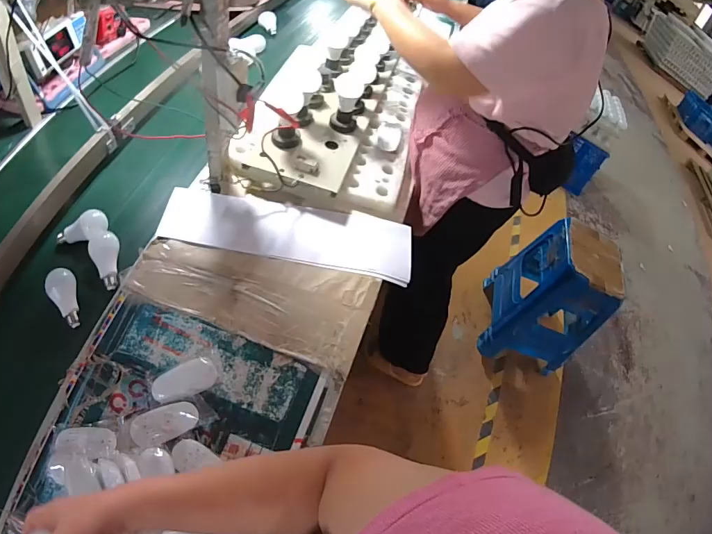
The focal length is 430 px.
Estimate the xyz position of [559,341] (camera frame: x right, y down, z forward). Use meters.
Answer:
(0.813, 0.273, 1.550)

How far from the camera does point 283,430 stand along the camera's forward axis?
23.73 inches

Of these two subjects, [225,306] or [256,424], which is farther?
[225,306]

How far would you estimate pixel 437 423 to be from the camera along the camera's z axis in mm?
1444

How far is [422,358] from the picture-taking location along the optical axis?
4.720ft

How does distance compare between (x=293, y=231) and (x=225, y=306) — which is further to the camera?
(x=293, y=231)

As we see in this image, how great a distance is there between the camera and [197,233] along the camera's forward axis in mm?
764

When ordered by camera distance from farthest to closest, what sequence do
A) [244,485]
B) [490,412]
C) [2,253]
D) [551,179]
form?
[490,412] > [551,179] > [2,253] > [244,485]

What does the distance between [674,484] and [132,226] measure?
2.43 meters

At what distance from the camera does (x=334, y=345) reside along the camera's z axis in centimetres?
69.4

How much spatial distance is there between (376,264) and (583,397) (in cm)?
140.8

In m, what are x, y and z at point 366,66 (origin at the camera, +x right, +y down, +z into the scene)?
(0.030, -0.446, 0.878)

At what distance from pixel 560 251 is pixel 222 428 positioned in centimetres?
120.3

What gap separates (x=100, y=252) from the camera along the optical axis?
0.66 metres

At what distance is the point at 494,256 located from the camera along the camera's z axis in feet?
6.24

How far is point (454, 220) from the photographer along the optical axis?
137.2 cm

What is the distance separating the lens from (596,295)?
1292mm

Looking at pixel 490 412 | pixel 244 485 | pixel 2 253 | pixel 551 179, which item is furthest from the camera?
pixel 490 412

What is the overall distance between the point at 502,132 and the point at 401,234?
0.29 m

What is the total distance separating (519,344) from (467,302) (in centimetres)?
28.6

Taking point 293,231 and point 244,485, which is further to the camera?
point 293,231

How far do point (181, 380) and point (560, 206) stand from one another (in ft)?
7.59

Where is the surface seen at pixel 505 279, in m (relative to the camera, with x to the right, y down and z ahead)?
(0.586, 0.040, 1.607)
